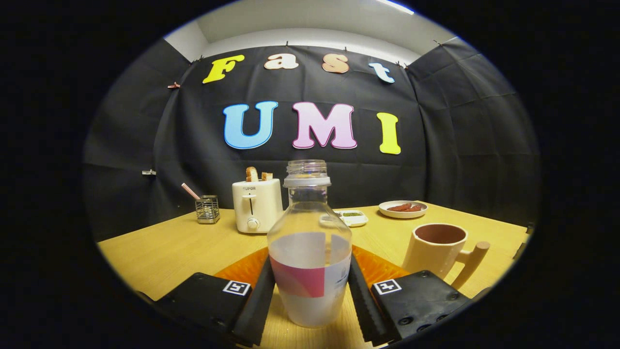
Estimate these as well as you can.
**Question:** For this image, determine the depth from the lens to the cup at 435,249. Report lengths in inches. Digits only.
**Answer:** 4.7

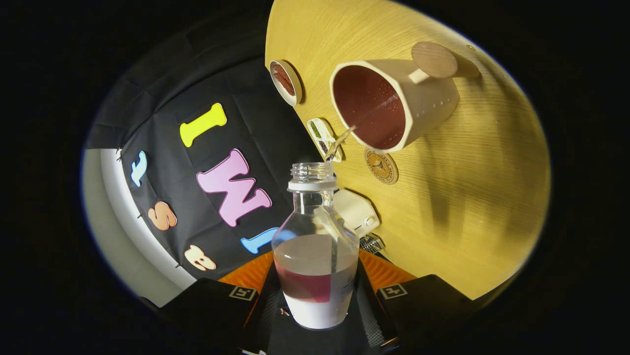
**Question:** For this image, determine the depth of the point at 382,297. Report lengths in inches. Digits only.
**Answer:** 2.4

